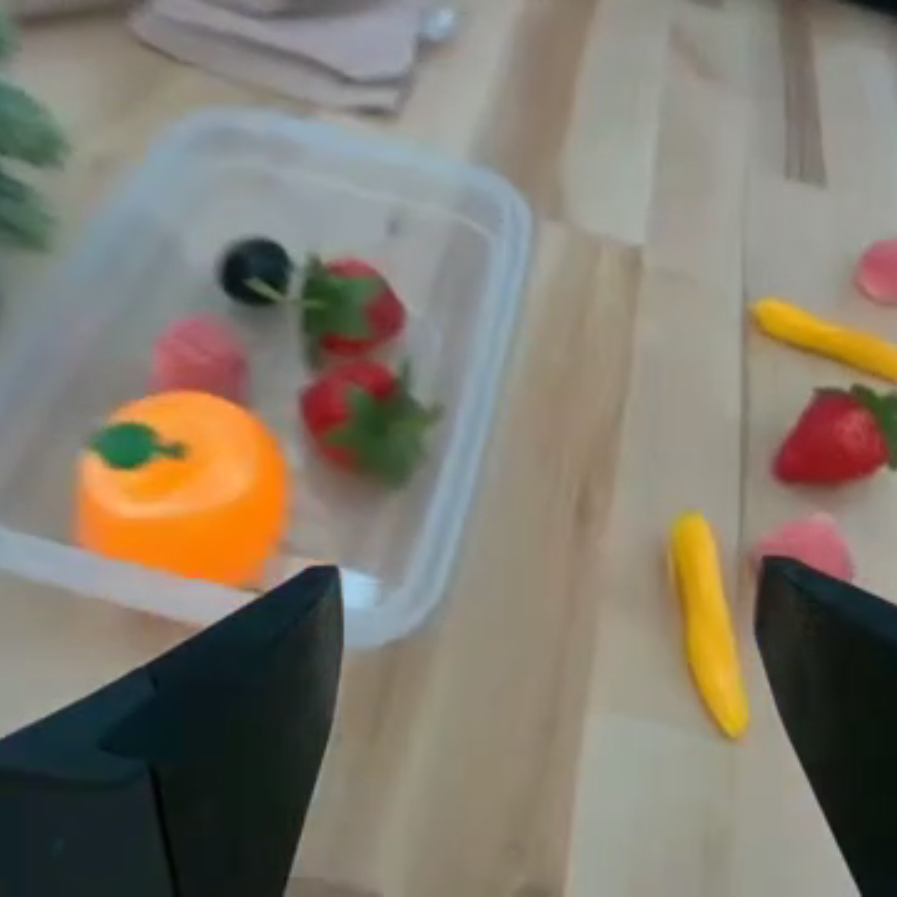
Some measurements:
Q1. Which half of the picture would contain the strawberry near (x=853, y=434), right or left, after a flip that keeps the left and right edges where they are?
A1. Right

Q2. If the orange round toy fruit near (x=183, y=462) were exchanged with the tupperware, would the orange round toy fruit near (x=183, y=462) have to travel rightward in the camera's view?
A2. Yes

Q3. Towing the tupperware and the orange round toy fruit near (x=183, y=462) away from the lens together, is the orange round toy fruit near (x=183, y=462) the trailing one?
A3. Yes

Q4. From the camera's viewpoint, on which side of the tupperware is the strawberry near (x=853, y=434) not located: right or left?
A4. Left

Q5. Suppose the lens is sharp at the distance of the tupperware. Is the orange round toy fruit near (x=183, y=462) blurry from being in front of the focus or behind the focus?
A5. In front of the focus

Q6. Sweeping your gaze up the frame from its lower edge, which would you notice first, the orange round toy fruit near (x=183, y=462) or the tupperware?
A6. The orange round toy fruit

